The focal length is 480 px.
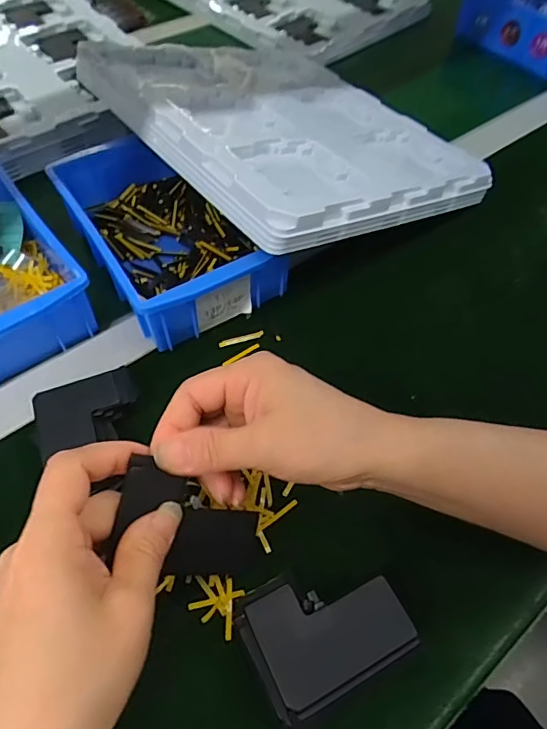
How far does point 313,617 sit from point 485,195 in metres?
0.45

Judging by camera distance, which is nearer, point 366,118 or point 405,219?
point 405,219

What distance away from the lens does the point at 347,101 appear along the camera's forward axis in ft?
1.82

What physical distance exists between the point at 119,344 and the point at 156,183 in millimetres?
183

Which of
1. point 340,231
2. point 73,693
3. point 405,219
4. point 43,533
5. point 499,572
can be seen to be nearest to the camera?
point 73,693

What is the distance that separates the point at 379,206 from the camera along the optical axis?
0.38 m

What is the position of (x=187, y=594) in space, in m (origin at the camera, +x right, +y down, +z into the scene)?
(-0.051, 0.135, 0.283)

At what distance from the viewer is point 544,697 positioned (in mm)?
874

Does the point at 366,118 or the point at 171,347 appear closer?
the point at 171,347

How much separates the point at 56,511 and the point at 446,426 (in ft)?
0.62

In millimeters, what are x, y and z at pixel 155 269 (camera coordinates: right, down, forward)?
(-103, -83, 423)

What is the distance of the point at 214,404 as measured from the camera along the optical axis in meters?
0.25

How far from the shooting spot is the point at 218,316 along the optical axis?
1.262 ft

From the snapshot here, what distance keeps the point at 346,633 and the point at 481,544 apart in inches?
4.16

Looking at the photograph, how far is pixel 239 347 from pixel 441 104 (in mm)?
702

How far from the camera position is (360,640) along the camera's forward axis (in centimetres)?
24.9

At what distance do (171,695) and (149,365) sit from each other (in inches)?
8.53

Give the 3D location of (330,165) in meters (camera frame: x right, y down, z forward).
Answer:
(0.049, -0.171, 0.413)

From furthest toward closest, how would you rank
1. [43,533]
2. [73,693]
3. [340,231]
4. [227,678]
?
[340,231] > [227,678] > [43,533] > [73,693]

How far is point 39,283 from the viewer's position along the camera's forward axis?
405 mm

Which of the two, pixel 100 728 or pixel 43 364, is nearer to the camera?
pixel 100 728

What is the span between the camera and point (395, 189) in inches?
15.74

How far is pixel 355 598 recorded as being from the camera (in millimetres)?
259
